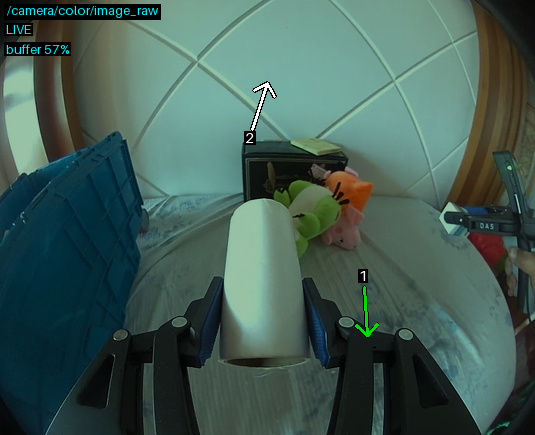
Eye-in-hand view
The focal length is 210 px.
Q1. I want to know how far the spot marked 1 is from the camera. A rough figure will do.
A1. 7 cm

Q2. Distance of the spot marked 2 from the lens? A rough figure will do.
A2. 47 cm

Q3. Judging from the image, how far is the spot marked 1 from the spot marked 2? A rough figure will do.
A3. 60 cm

